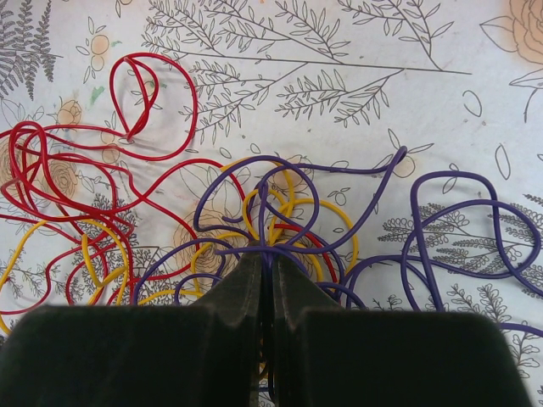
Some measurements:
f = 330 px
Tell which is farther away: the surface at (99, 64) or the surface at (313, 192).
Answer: The surface at (99, 64)
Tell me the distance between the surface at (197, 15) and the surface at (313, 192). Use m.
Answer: Roughly 0.105 meters
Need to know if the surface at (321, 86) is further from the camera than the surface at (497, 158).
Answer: Yes
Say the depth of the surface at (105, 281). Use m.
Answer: Roughly 0.186 meters
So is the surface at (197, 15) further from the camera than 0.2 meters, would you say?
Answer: No
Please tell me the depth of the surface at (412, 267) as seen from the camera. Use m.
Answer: Roughly 0.134 meters
